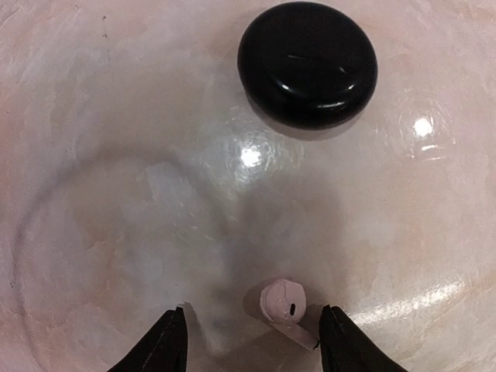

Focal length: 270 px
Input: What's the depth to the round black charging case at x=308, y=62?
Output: 8.1 centimetres or so.
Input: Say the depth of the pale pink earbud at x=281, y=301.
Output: Around 9.0 centimetres.
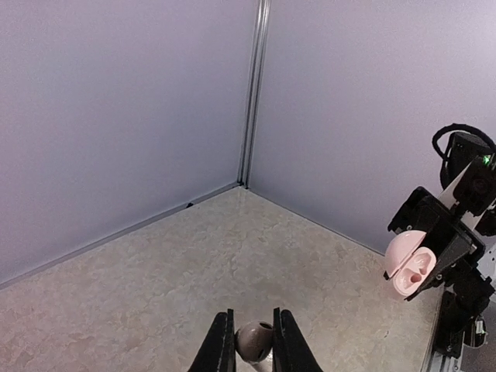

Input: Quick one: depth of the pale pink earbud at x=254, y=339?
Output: Estimated at 8.8 centimetres.
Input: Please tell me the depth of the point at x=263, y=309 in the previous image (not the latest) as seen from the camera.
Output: Roughly 9.2 centimetres.
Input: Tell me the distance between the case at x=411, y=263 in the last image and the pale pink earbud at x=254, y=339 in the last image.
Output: ~14.5 centimetres
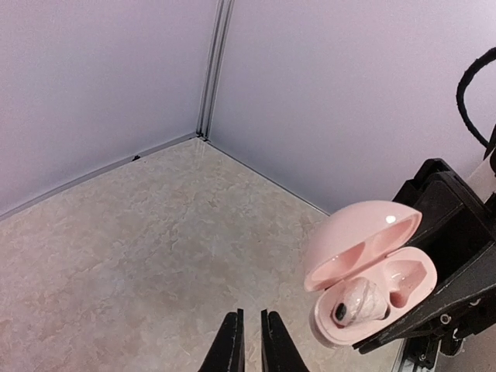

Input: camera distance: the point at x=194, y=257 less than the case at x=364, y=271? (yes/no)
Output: no
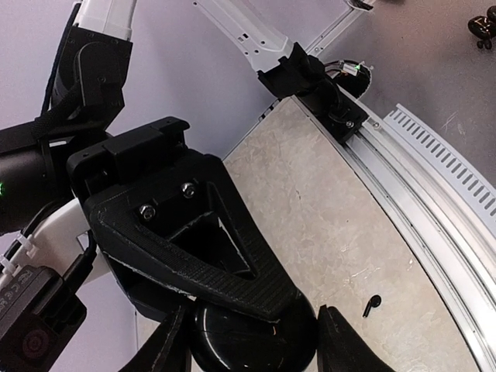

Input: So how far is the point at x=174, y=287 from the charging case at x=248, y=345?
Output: About 3.3 centimetres apart.
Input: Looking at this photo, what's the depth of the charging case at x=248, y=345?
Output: About 8.0 centimetres from the camera.
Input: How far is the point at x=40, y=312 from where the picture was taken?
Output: Roughly 8.0 centimetres from the viewpoint.
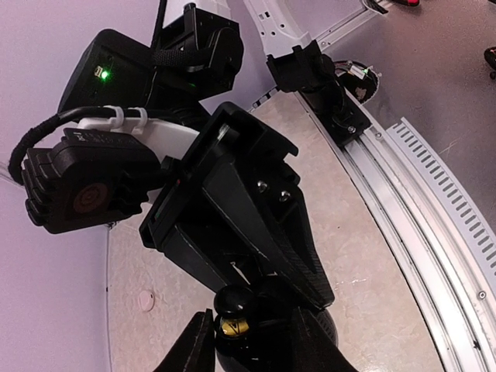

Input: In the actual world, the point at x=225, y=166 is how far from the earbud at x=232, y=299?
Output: About 5.8 centimetres.
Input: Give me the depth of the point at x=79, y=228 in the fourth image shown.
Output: Maybe 11.8 centimetres.
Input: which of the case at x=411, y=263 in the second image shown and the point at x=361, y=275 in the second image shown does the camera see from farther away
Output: That would be the point at x=361, y=275 in the second image shown.
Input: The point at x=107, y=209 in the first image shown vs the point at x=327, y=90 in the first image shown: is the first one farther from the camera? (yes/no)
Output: yes
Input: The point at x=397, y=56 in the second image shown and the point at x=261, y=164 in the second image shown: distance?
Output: That's roughly 56.3 centimetres.
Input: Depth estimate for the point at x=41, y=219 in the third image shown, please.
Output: About 42.7 centimetres.
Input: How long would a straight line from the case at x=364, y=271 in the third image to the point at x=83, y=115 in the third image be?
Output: The distance is about 60.5 centimetres.
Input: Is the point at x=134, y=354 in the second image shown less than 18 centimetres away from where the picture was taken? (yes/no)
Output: no
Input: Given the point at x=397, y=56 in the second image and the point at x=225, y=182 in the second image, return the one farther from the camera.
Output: The point at x=225, y=182 in the second image is the more distant one.
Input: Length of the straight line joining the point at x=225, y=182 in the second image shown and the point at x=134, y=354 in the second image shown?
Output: roughly 66.4 centimetres
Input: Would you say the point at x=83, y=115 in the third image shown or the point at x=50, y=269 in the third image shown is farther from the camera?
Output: The point at x=83, y=115 in the third image shown, it's more distant.
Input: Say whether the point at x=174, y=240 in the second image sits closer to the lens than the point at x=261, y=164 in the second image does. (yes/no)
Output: yes
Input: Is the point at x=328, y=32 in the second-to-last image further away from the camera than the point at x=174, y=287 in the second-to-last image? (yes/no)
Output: yes
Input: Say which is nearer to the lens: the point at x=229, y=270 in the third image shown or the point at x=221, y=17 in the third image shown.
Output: The point at x=229, y=270 in the third image shown, it seems.
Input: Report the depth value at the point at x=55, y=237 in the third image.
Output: The camera is 40.6 centimetres from the point at x=55, y=237 in the third image.
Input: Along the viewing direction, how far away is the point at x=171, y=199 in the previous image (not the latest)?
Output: Approximately 10.9 centimetres.
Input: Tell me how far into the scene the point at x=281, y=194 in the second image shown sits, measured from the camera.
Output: 92.7 centimetres from the camera.
